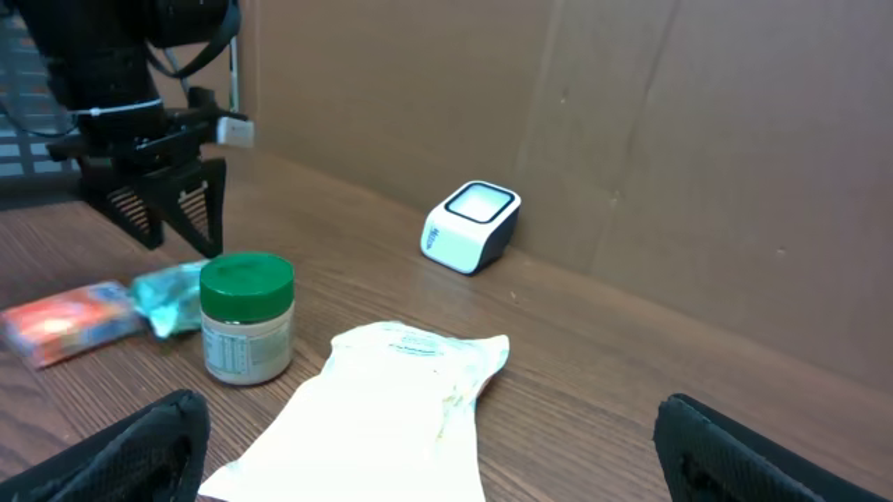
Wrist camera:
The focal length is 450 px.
Question: In a left-right mirrored copy of the photo, which side of the orange Kleenex tissue pack is the white pouch on, right or left?
Answer: Left

Question: As the camera sees it, are both 'the gripper isn't left of the orange Kleenex tissue pack' and 'the orange Kleenex tissue pack isn't right of the gripper' true?
Answer: Yes

Question: Would at least one of these be false in the camera view: 'the green lid is left of the gripper', 'the gripper is right of the green lid'?
Answer: No

Question: Which vertical line of a 3x3 composition grid lies closer to the green lid: right or left?
Answer: Left

